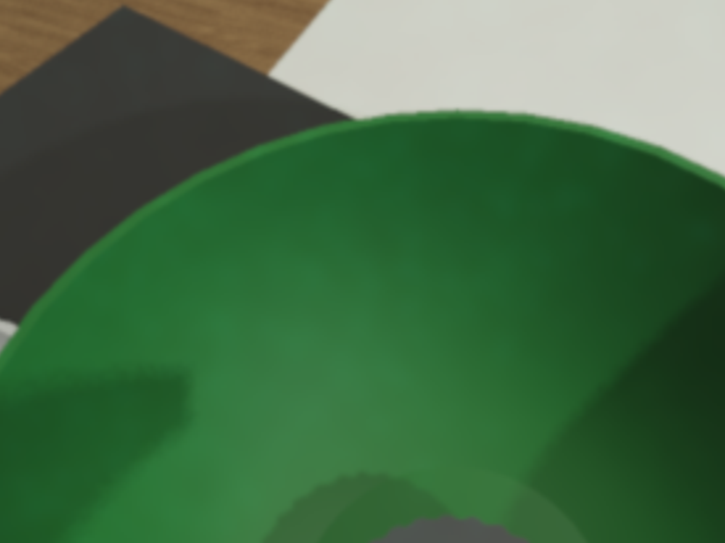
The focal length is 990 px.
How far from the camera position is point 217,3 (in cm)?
167.3

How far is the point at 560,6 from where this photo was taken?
37.7cm

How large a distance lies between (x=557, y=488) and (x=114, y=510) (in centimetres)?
10.7

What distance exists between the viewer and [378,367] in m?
0.264

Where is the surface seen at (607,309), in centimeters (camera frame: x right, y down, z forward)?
(6.1, 0.9, 24.5)

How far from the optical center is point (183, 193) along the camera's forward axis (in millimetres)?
228

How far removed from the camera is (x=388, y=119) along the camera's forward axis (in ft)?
0.768

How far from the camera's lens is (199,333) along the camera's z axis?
247mm

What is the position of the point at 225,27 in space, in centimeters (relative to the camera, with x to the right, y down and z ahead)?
(-22.7, -40.4, 162.9)

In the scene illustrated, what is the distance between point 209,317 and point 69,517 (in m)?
0.057

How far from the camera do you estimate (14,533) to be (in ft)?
0.675

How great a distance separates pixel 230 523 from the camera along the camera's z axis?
24.8 centimetres
